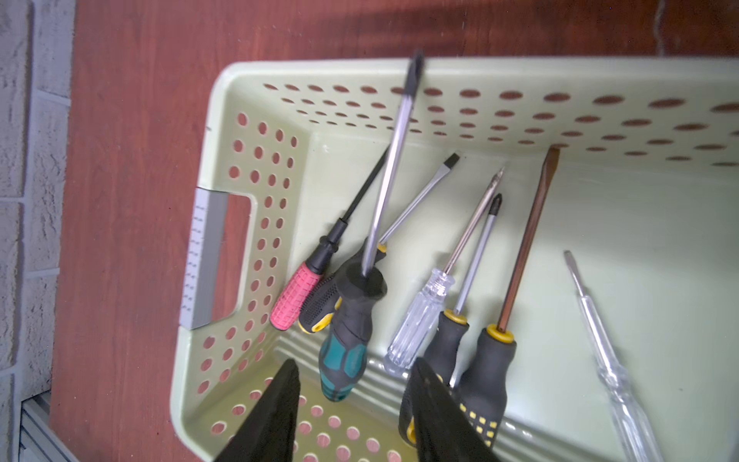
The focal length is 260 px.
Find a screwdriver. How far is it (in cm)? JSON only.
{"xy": [345, 342], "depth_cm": 16.3}
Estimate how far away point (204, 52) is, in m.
0.256
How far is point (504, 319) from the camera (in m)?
0.149
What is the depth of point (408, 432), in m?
0.162
